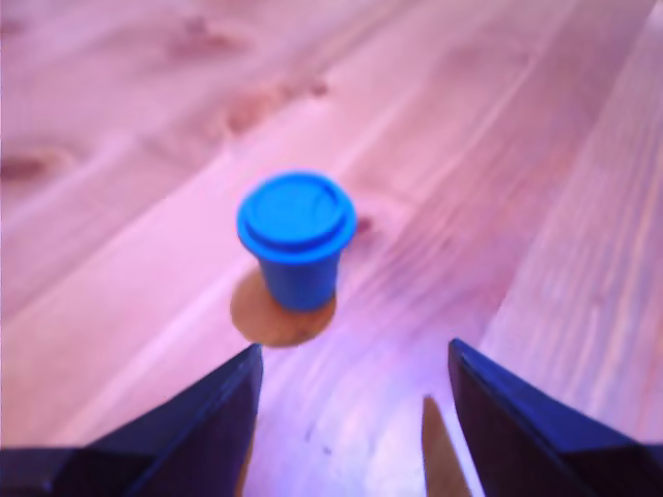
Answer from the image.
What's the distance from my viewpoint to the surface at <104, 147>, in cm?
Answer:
22.2 cm
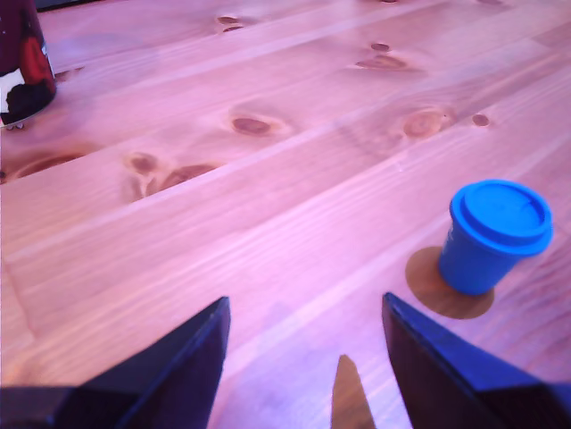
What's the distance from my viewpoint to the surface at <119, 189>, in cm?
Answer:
20.2 cm
